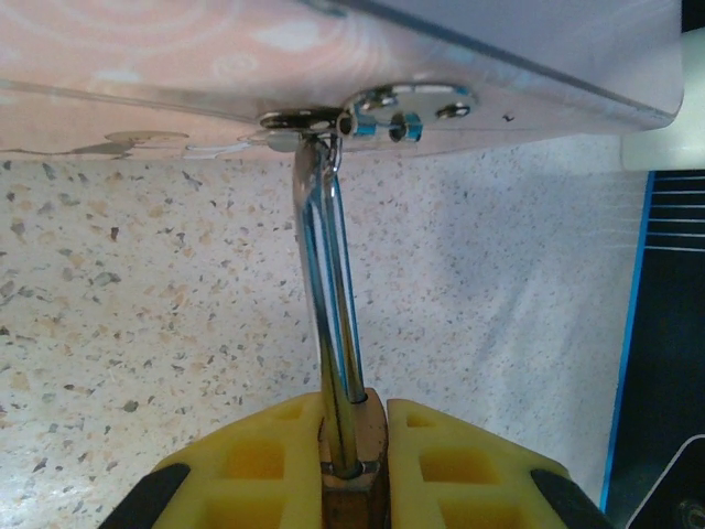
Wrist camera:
closer: the surface at x=273, y=314 or the brass padlock located at x=355, y=462: The brass padlock located at x=355, y=462
closer: the surface at x=489, y=265 or the surface at x=303, y=334: The surface at x=303, y=334
closer: the surface at x=661, y=288 or the surface at x=315, y=405: The surface at x=315, y=405
